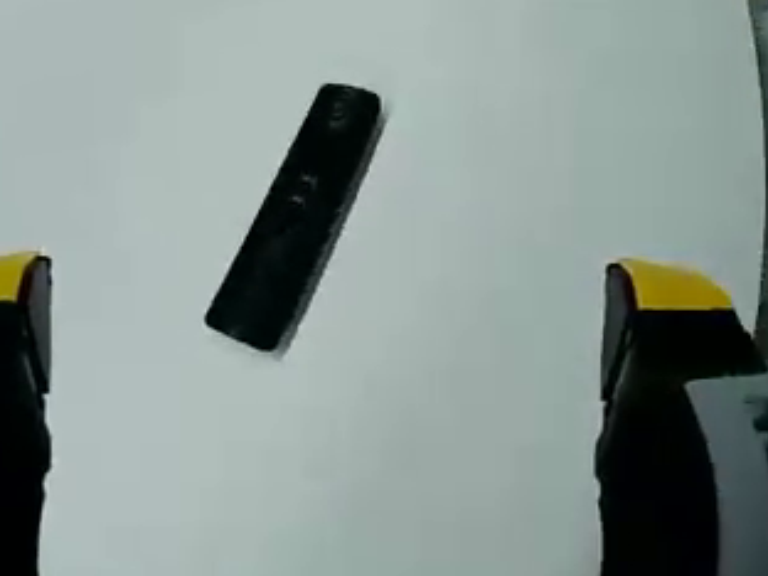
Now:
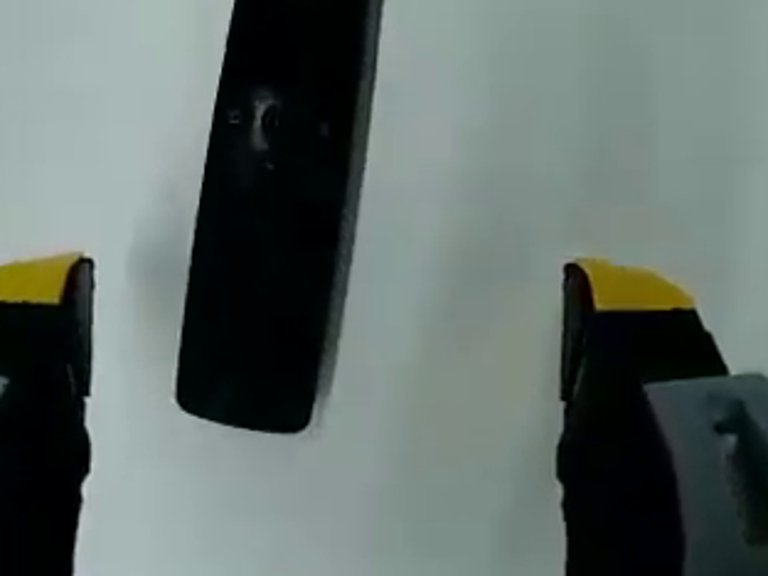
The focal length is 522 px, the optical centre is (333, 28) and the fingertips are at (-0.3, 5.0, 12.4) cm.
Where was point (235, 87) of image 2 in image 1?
[286, 170]
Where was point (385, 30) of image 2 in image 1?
[369, 175]
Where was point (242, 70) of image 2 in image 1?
[292, 163]
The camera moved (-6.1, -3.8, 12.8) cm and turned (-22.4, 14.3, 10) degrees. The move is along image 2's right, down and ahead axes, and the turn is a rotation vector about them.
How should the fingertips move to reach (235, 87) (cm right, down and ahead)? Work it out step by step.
In image 1: (286, 170)
Lens distortion: small
With the camera's turn undone = (286, 170) rotated by (22.4, -14.3, -10) degrees = (160, -18)
Disparity in y = -18 − 87 = -105 px
Pixels from centre = -18 − 28 = -46 px
Depth = (focal length × move down − pixels from centre × move ahead) / disparity = (522 × (-3.8) − (-46) × 12.8) / (-105) = (-1983.6 − (-588.8)) / (-105) = -1394.8 / (-105) = 13.3 cm
Right of the camera = (x − centre x) × depth / focal length = (235 − 333) × 13.3 / 522 = -2.5 cm
Down from the camera = (y − centre y) × depth / focal length = (87 − 28) × 13.3 / 522 = 1.5 cm
From the fingertips = (right, down, depth) − fingertips = (-2.5, 1.5, 13.3) − (-0.3, 5.0, 12.4) = (-2.2, -3.5, 0.9) cm
Between the fingers? no
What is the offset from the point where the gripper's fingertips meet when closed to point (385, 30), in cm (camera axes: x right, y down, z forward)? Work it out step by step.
In image 1: (369, 175)
Lens distortion: small
With the camera's turn undone = (369, 175) rotated by (22.4, -14.3, -10) degrees = (244, -29)
Disparity in x = 244 − 385 = -141 px
Pixels from centre = 244 − 333 = -89 px
Depth = (focal length × move right − pixels from centre × move ahead) / disparity = (522 × (-6.1) − (-89) × 12.8) / (-141) = (-3184.2 − (-1139.2)) / (-141) = -2045 / (-141) = 14.5 cm
Right of the camera = (x − centre x) × depth / focal length = (385 − 333) × 14.5 / 522 = 1.4 cm
Down from the camera = (y − centre y) × depth / focal length = (30 − 28) × 14.5 / 522 = 0.1 cm
From the fingertips = (right, down, depth) − fingertips = (1.4, 0.1, 14.5) − (-0.3, 5.0, 12.4) = (1.7, -4.9, 2.1) cm
Between the fingers? no
